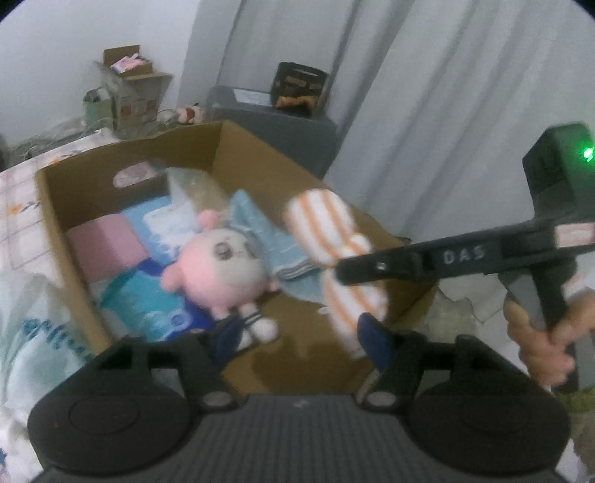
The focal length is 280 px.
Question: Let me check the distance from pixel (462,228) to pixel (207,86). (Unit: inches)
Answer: approximately 64.1 in

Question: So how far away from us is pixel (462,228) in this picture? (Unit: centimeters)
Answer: approximately 112.3 cm

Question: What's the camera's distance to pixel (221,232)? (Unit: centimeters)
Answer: approximately 26.5 cm

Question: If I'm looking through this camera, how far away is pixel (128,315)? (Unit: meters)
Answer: approximately 0.201 m

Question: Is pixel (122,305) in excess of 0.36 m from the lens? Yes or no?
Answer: no

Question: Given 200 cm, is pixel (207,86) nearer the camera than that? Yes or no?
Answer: yes

